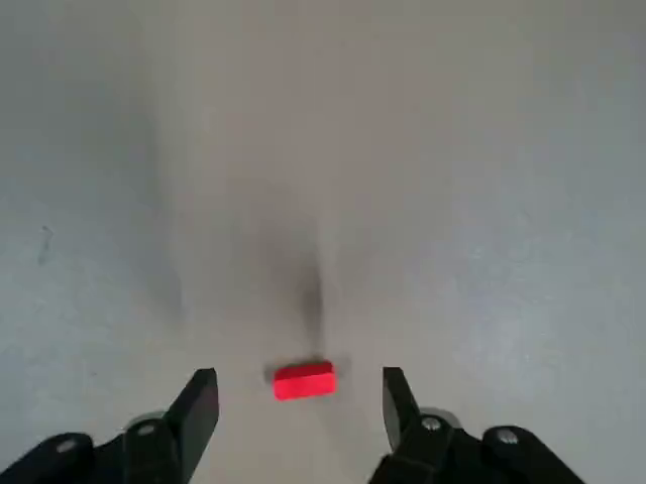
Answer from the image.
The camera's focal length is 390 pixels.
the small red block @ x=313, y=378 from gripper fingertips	4.5 cm
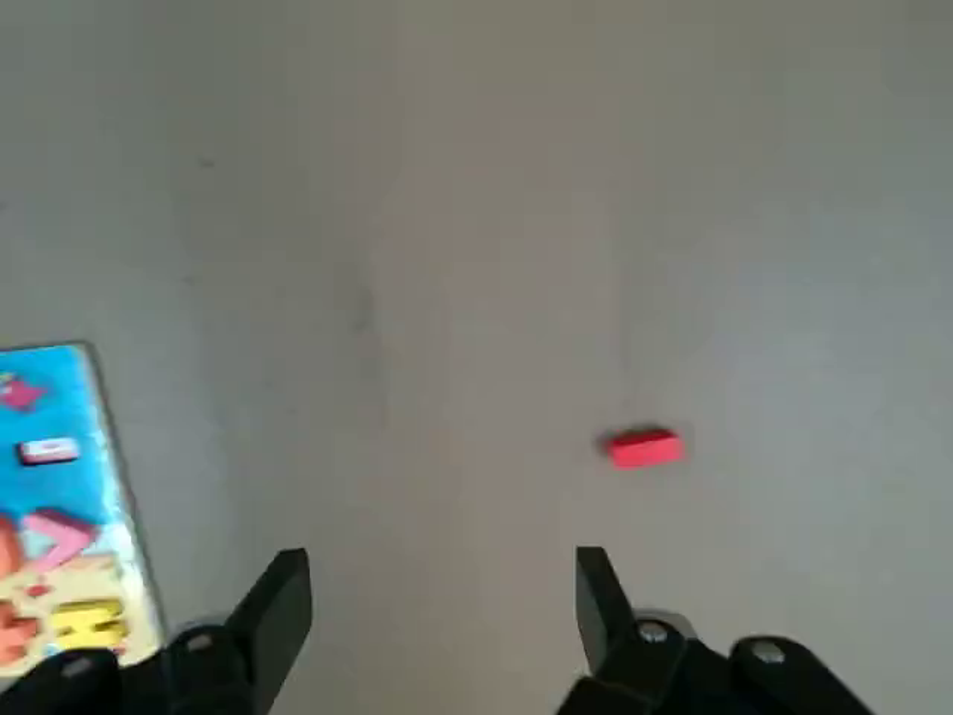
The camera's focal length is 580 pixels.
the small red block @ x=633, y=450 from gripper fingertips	14.4 cm
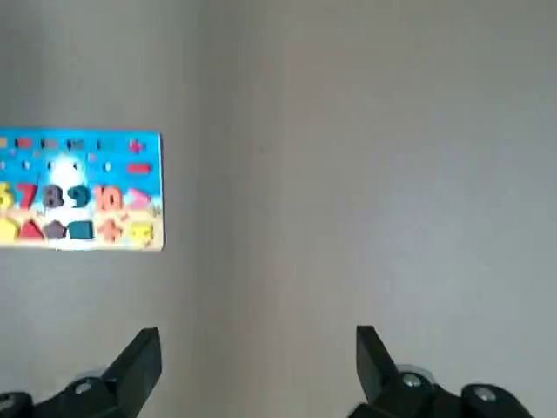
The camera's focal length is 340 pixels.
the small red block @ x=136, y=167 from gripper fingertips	41.7 cm
